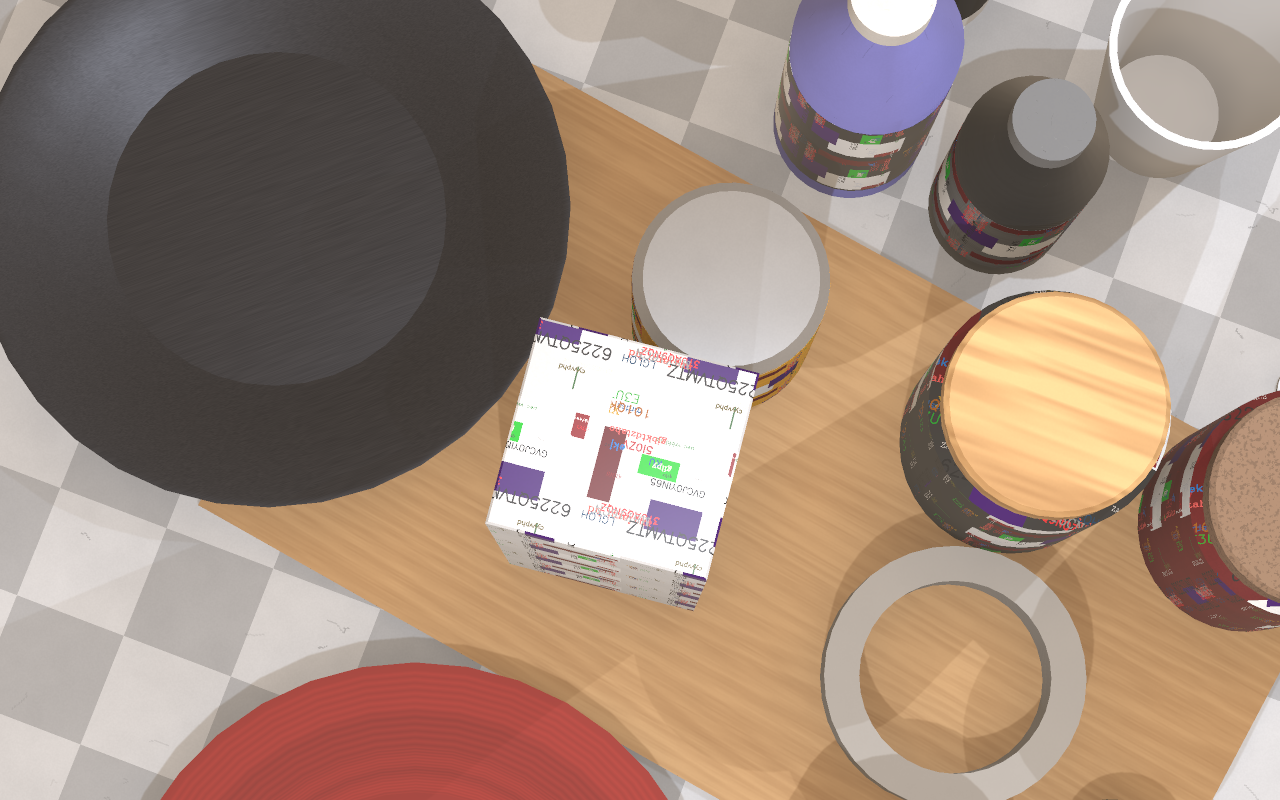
In the real scene, the spot at (1257,576) and the cup at (1189,81) are separated by 25 cm, point to point.
Along the camera's viewing axis, the box at (619,463) is 94 cm out.
Going straight from the jar at (1035,422) to the can at (732,282) covers 12 cm.
The camera sees the jar at (1035,422) at a depth of 100 cm.
From where the picture was taken, the spot at (281,762) is about 111 cm away.
From the viewpoint of this photo, the can at (732,282) is 104 cm away.
